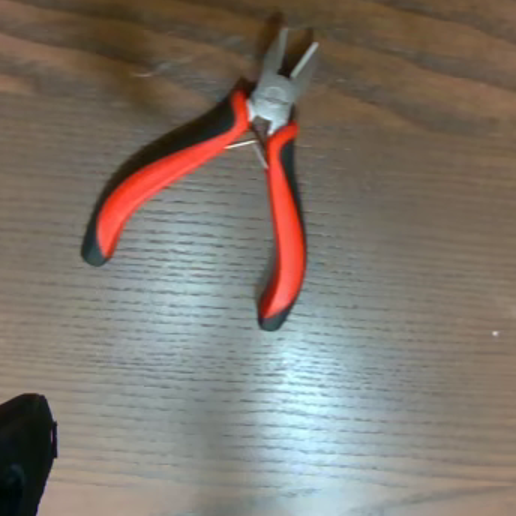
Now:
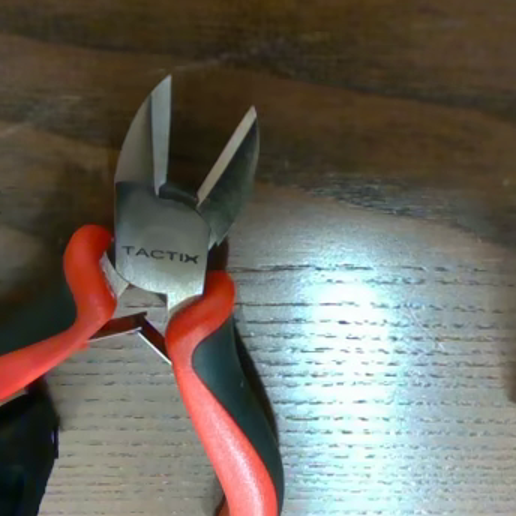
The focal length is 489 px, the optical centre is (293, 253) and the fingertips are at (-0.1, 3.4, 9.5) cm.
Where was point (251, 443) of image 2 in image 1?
[295, 215]
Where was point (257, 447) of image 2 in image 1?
[297, 220]
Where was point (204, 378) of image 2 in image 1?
[280, 165]
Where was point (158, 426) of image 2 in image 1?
[241, 225]
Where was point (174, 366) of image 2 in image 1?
[267, 162]
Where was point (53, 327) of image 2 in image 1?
[219, 131]
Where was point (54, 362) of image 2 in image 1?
[213, 153]
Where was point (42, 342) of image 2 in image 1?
[214, 139]
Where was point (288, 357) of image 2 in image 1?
[313, 183]
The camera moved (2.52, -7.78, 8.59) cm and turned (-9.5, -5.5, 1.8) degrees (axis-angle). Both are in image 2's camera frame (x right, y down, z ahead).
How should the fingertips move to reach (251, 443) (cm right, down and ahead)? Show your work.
Same point in image 1: (295, 215)
Lens distortion: small
Without the rotation = (295, 215) rotated by (9.5, 5.5, -1.8) degrees = (340, 130)
Parallax in y = 130 - 443 = -313 px
Pixels from centre = 130 - 253 = -123 px
Depth = (focal length * move down - pixels from centre * move ahead) / parallax = (489 * (-7.78) - (-123) * 8.59) / (-313) = (-3804.42 - (-1056.57)) / (-313) = -2747.85 / (-313) = 8.8 cm
Right of the camera = (x - centre x) * depth / focal length = (251 - 293) * 8.8 / 489 = -0.8 cm
Down from the camera = (y - centre y) * depth / focal length = (443 - 253) * 8.8 / 489 = 3.4 cm
From the fingertips = (right, down, depth) - fingertips = (-0.8, 3.4, 8.8) - (-0.1, 3.4, 9.5) = (-0.7, 0.0, -0.7) cm
Would the fingertips close on that exact spot? yes
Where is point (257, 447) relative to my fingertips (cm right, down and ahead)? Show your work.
Same point in image 1: (297, 220)
Lens distortion: small
Without the rotation = (297, 220) rotated by (9.5, 5.5, -1.8) degrees = (343, 136)
Parallax in y = 136 - 447 = -311 px
Pixels from centre = 136 - 253 = -117 px
Depth = (focal length * move down - pixels from centre * move ahead) / parallax = (489 * (-7.78) - (-117) * 8.59) / (-311) = (-3804.42 - (-1005.03)) / (-311) = -2799.39 / (-311) = 9.0 cm
Right of the camera = (x - centre x) * depth / focal length = (257 - 293) * 9.0 / 489 = -0.7 cm
Down from the camera = (y - centre y) * depth / focal length = (447 - 253) * 9.0 / 489 = 3.6 cm
From the fingertips = (right, down, depth) - fingertips = (-0.7, 3.6, 9.0) - (-0.1, 3.4, 9.5) = (-0.6, 0.2, -0.5) cm
Would the fingertips close on that exact spot? yes
